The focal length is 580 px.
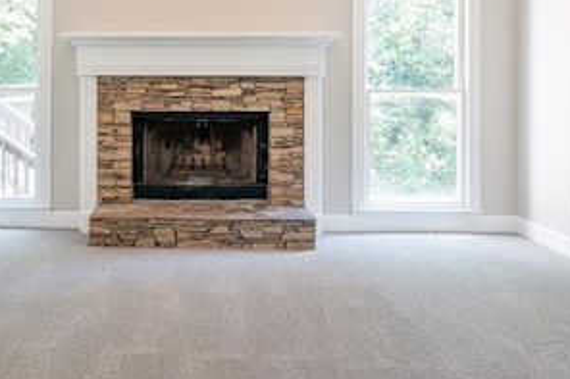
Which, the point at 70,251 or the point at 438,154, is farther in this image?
the point at 438,154

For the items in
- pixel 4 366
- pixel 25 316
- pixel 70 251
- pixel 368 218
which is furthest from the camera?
pixel 368 218

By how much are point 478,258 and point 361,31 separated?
1.91 m

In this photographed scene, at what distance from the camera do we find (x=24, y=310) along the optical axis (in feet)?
9.92

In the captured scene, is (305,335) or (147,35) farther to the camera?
(147,35)

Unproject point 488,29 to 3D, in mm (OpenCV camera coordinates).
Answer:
(1624, -1299, 4629)

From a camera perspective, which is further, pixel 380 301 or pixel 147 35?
pixel 147 35

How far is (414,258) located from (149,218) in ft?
6.21

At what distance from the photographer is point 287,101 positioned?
457 cm

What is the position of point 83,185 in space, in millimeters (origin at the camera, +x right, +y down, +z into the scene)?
(-1621, -41, 4561)

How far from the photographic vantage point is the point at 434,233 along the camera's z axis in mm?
4787

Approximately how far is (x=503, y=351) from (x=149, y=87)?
306 cm

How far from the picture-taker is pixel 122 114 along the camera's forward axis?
451 cm

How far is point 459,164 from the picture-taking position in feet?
15.9

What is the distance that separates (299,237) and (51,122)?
7.20ft

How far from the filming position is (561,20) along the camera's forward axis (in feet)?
13.5

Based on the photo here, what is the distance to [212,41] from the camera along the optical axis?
4.35 meters

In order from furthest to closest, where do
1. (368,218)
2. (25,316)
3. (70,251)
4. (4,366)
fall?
1. (368,218)
2. (70,251)
3. (25,316)
4. (4,366)

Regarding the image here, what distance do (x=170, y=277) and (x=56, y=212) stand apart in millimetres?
1626

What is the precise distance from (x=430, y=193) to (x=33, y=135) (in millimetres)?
3285

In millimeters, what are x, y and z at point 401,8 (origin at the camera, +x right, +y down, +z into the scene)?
(947, -1489, 4629)

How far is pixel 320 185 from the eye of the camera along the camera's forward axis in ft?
15.3

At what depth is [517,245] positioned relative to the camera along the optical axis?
14.8ft
